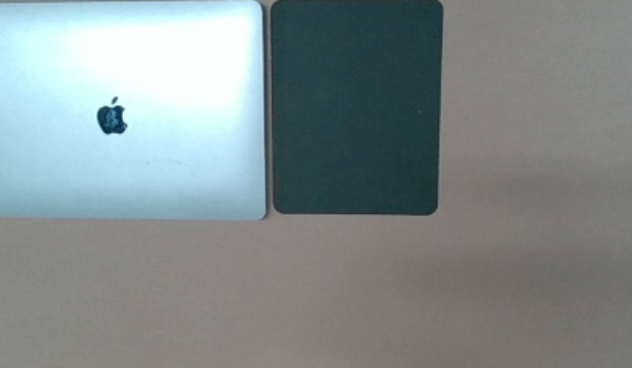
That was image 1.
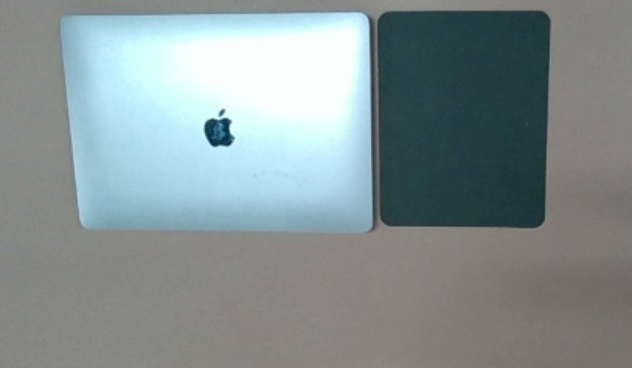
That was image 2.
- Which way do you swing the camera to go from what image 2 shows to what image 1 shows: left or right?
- Right
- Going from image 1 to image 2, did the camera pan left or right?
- Left
